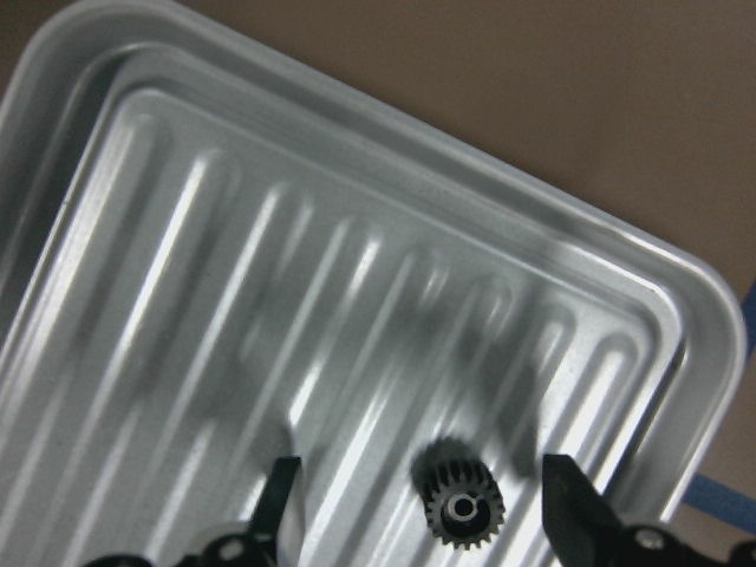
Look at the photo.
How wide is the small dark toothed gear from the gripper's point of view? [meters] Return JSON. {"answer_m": 0.021}
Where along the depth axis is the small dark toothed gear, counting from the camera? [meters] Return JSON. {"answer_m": 0.152}
